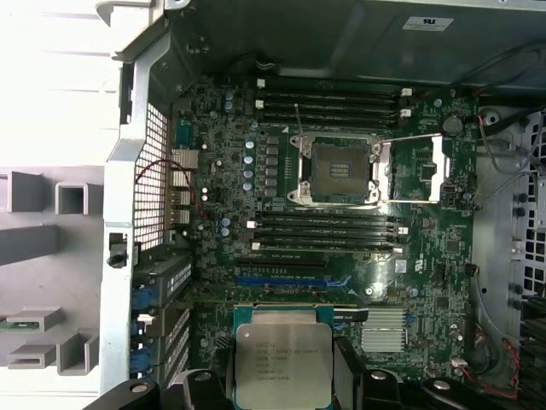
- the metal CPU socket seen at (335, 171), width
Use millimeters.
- Roughly 58 mm
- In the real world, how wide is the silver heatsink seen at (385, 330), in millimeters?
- Roughly 45 mm
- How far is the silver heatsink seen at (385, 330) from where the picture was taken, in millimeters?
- Roughly 340 mm
